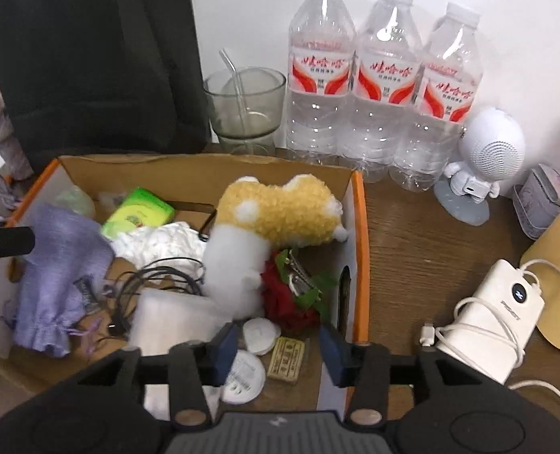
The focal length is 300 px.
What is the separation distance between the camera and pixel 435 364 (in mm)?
72

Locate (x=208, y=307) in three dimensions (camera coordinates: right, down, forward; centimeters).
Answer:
(-4.3, 4.8, 17.0)

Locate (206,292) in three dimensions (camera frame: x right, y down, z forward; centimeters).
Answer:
(-5.3, 4.7, 20.8)

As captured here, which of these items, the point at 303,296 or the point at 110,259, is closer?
the point at 303,296

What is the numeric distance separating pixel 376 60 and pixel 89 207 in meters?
0.312

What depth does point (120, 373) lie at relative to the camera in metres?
0.067

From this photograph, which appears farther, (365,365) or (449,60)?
(449,60)

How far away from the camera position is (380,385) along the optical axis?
6.5 centimetres

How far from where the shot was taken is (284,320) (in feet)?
0.667

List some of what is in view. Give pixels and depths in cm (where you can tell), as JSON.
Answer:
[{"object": "yellow-and-white plush toy", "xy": [271, 219], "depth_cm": 22.9}, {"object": "white robot speaker", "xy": [484, 151], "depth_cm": 24.8}, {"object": "tin", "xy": [540, 203]}, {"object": "black bag", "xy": [91, 59], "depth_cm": 20.0}, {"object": "green tissue pack", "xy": [139, 211], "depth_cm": 26.7}, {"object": "glass cup", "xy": [245, 103]}]

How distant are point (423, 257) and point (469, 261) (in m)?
0.060

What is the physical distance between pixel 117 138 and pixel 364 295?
27.8 centimetres

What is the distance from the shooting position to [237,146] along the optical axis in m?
0.310

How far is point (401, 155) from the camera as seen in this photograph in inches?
12.51

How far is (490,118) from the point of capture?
238mm

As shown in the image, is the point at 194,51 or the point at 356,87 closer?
the point at 356,87

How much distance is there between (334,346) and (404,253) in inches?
8.31

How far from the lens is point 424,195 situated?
1.102 feet
